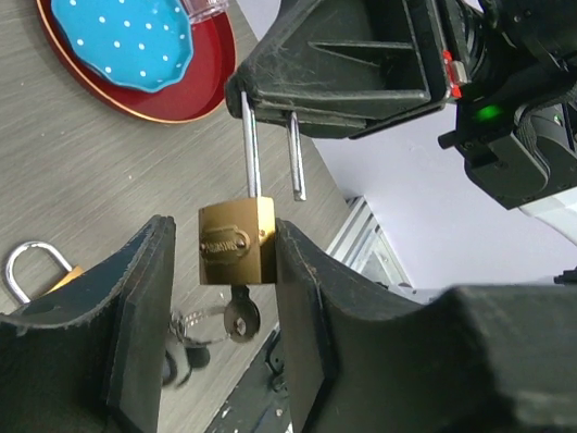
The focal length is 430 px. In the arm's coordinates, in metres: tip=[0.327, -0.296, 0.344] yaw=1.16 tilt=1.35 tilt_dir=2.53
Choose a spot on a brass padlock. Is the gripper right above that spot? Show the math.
Brass padlock: at (235, 243)
Where the gripper would land: (224, 226)
Gap right in the picture ~ -0.006 m, after correcting for the viewing angle (in raw pixels, the point is right of the landing spot)
Gap up in the picture ~ -0.009 m
Picture right, in the arm's axes = (cos(yaw), sin(yaw)) = (cos(1.16), sin(1.16)) = (0.399, 0.917)
Picture up, in the arm's axes = (-sin(yaw), cos(yaw)) = (-0.917, 0.399)
Move = gap right * picture right + gap up * picture up = -0.006 * (0.399, 0.917) + (-0.009) * (-0.917, 0.399) = (0.006, -0.009) m
Target = tip + move = (0.327, -0.296) + (0.006, -0.009) = (0.333, -0.305) m
Distance to move = sqrt(0.006**2 + (-0.009)**2) = 0.011 m
Lined up (within 0.02 m)? 0.011 < 0.02, so yes
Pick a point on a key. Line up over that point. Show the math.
Key: at (240, 314)
Where the gripper would land: (224, 226)
Gap right in the picture ~ 0.001 m
Gap up in the picture ~ -0.030 m
Picture right, in the arm's axes = (cos(yaw), sin(yaw)) = (cos(1.16), sin(1.16)) = (0.399, 0.917)
Picture up, in the arm's axes = (-sin(yaw), cos(yaw)) = (-0.917, 0.399)
Move = gap right * picture right + gap up * picture up = 0.001 * (0.399, 0.917) + (-0.030) * (-0.917, 0.399) = (0.028, -0.011) m
Target = tip + move = (0.327, -0.296) + (0.028, -0.011) = (0.355, -0.307) m
Distance to move = sqrt(0.028**2 + (-0.011)**2) = 0.030 m
Lined up to begin with (within 0.02 m)? 0.030 >= 0.02, so no
